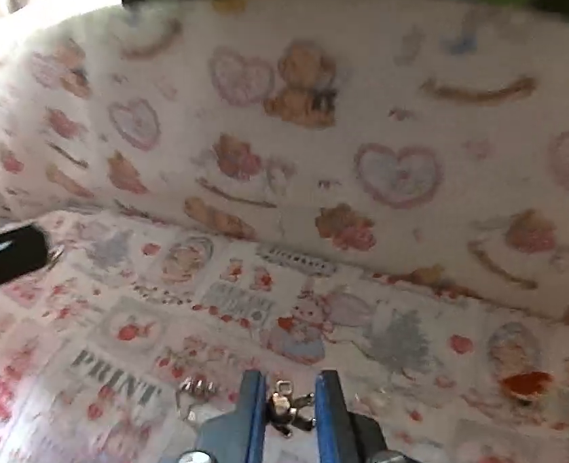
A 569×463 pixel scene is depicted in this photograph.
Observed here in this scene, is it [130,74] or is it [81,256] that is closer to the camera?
[130,74]

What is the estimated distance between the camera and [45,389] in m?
0.169

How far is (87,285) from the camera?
0.219m

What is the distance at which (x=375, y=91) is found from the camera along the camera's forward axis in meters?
0.140

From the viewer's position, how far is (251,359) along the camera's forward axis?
175mm

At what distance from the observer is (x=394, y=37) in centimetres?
12.3

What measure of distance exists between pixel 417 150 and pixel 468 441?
0.377 ft

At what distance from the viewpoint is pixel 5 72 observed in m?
0.211

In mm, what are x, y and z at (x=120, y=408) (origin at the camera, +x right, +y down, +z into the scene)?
(-72, 75, 158)

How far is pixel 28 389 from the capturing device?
0.170 m

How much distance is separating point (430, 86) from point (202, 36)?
89 mm

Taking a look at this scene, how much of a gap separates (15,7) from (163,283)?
1.041 ft

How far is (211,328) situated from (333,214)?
0.253 ft

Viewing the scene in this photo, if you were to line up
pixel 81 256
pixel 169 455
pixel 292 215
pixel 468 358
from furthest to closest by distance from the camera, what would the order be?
pixel 81 256, pixel 292 215, pixel 468 358, pixel 169 455

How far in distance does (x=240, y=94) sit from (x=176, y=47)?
0.113 feet

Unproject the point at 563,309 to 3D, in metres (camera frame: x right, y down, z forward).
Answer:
(0.132, 0.033, 0.161)

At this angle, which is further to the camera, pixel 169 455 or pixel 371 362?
pixel 371 362

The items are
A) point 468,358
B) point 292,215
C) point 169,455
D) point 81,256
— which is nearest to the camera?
point 169,455

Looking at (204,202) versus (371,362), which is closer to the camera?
(371,362)

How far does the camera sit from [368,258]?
199 millimetres

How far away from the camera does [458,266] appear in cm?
17.8

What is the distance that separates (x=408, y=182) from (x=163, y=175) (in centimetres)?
12.9

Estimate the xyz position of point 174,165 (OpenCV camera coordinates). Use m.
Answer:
(-0.057, -0.035, 0.210)
